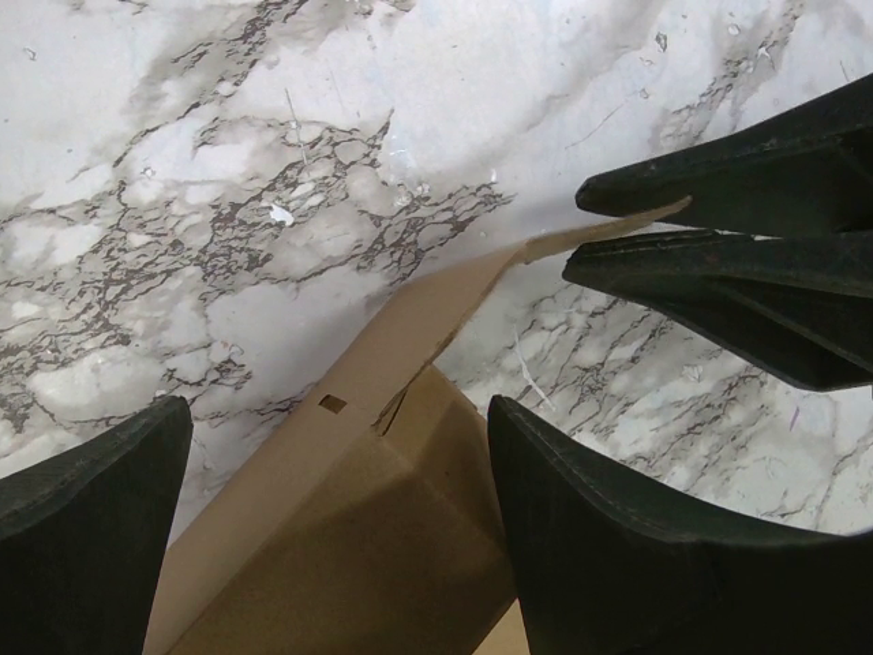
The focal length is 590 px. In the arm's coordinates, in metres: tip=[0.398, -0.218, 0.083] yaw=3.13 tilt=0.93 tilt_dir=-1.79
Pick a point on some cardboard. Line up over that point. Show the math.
Cardboard: pixel (368, 546)
Going straight down, the gripper lands at: (336, 409)
Gap right in the picture ≈ 0.000 m
Gap up in the picture ≈ -0.026 m
Picture right, in the arm's axes = (cos(yaw), sin(yaw)) = (cos(3.13), sin(3.13)) = (-1.000, 0.012)
Picture up, in the arm's axes = (-sin(yaw), cos(yaw)) = (-0.012, -1.000)
Move = gap right · picture right + gap up · picture up = 0.000 · (-1.000, 0.012) + (-0.026) · (-0.012, -1.000) = (0.000, 0.026) m
Target = tip + move = (0.398, -0.218) + (0.000, 0.026) = (0.398, -0.192) m
Distance to move = √(0.000² + 0.026²) = 0.026 m
Lined up already (within 0.02 m)? 0.026 ≥ 0.02, so no
